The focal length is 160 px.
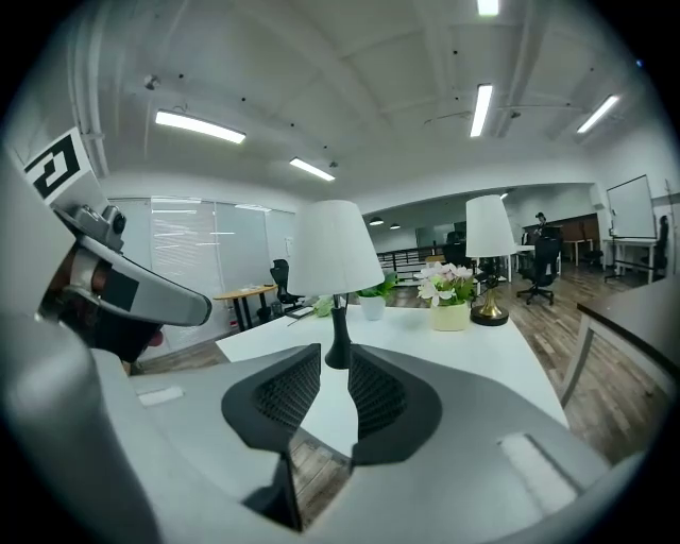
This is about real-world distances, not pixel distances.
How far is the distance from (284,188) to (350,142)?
1.894 metres

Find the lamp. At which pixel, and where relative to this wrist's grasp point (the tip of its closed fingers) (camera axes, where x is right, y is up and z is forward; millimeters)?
[335, 250], offset (1, 85, 161)

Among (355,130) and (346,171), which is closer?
(355,130)

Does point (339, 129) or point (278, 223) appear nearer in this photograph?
point (339, 129)

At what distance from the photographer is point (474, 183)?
8.349ft

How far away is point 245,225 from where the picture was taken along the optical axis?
2.838m

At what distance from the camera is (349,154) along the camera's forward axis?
3.545 meters

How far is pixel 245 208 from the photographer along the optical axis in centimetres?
284.5

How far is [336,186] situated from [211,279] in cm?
369.0

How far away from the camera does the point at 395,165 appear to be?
3.238 m

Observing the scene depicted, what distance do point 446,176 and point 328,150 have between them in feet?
8.973

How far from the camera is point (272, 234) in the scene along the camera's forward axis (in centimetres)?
331.5

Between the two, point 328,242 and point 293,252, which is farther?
point 293,252

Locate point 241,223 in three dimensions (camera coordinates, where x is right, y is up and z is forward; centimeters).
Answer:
(-186.3, 87.4, 276.3)

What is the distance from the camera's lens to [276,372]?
0.229 ft

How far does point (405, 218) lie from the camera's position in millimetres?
4188

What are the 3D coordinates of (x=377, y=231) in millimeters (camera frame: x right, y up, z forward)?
(1183, 1155, 4738)

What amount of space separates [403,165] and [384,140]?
2.348 feet
